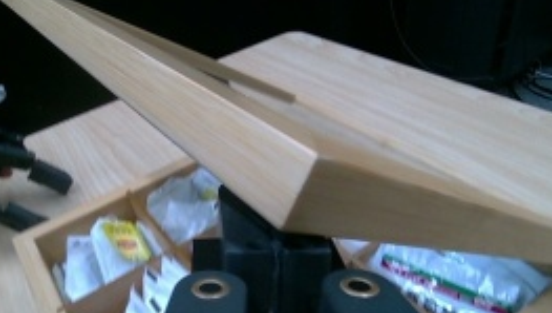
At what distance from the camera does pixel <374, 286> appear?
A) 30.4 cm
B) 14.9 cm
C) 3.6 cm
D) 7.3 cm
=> D) 7.3 cm
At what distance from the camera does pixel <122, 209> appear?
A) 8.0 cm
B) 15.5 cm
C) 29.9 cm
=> C) 29.9 cm
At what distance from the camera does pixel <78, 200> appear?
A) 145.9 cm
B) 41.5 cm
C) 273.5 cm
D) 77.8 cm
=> B) 41.5 cm
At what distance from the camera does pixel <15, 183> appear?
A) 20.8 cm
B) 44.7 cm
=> B) 44.7 cm
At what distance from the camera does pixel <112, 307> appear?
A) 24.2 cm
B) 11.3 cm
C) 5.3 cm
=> A) 24.2 cm
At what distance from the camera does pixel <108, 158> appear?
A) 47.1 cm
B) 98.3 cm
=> A) 47.1 cm
